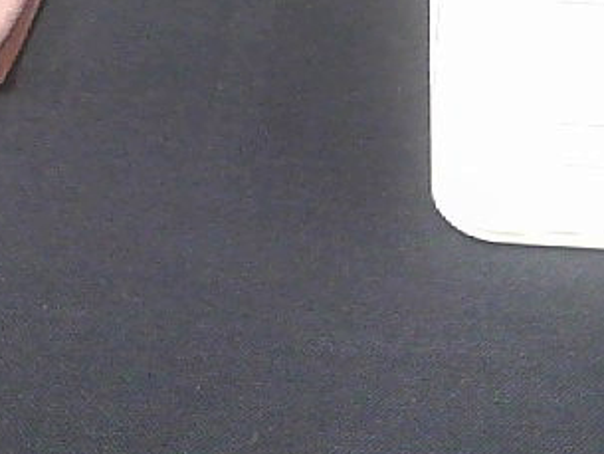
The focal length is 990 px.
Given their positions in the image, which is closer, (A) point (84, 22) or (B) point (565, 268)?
(B) point (565, 268)

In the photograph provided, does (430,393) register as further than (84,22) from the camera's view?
No

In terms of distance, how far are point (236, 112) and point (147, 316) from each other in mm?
141

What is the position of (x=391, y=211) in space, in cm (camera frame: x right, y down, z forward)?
(4.4, -0.8, 48.3)

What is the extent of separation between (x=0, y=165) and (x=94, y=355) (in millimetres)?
127

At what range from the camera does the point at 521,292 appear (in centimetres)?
44.9

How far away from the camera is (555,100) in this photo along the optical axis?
0.38 meters

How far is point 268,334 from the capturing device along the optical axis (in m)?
0.43

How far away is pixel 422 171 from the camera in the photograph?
0.50 m

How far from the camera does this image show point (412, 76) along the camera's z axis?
553 millimetres

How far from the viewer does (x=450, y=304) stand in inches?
17.49

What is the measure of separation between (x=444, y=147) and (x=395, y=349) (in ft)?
0.31

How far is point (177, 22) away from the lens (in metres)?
0.58

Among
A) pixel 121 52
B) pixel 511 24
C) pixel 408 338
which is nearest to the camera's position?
pixel 511 24

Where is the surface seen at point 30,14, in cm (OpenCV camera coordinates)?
(-15.0, -11.7, 57.6)

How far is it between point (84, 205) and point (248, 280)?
9.1cm

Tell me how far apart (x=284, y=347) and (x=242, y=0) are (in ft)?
0.83

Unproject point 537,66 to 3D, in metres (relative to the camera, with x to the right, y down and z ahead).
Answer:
(0.087, -0.059, 0.366)

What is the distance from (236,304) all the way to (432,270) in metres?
0.09

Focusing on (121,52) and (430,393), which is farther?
(121,52)

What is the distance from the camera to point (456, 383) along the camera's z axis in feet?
1.36

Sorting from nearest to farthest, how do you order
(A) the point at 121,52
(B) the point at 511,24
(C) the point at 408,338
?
(B) the point at 511,24, (C) the point at 408,338, (A) the point at 121,52

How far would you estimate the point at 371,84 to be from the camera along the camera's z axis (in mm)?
548
